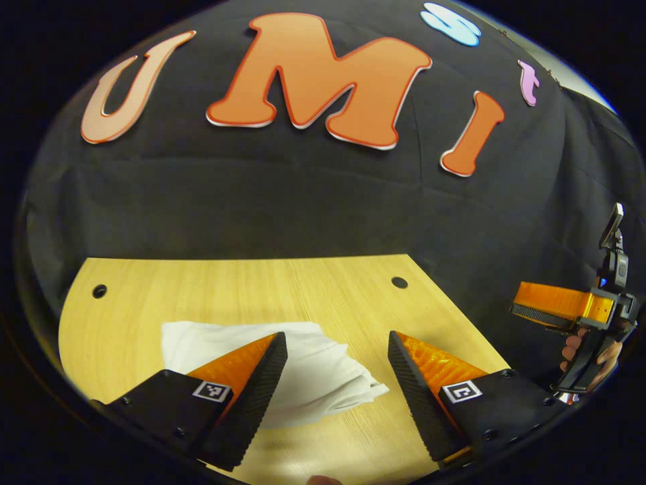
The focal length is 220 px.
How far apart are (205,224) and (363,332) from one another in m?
0.475

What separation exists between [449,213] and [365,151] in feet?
1.342

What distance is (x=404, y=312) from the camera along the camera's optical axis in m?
0.535

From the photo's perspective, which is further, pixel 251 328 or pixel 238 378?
pixel 251 328

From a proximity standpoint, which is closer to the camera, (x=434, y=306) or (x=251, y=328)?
(x=251, y=328)

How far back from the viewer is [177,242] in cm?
47.3

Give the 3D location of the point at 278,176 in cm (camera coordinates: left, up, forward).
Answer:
(9.2, 15.5, 41.8)

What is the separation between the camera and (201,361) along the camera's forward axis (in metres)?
0.286

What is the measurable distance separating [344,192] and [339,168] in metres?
0.071

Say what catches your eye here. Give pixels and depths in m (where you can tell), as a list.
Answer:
- white trousers [317,367]
- wooden table [338,296]: 0.544 m

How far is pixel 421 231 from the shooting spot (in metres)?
0.664

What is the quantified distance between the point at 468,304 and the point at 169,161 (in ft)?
3.543

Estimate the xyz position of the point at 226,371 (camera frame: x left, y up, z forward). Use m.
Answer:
(0.053, -0.077, 0.087)

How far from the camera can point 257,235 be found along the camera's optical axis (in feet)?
1.742

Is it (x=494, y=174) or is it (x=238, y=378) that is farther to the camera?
(x=494, y=174)

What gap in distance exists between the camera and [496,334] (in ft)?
1.921

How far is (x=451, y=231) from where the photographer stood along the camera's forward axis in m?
0.686

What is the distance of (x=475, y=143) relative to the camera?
0.423m
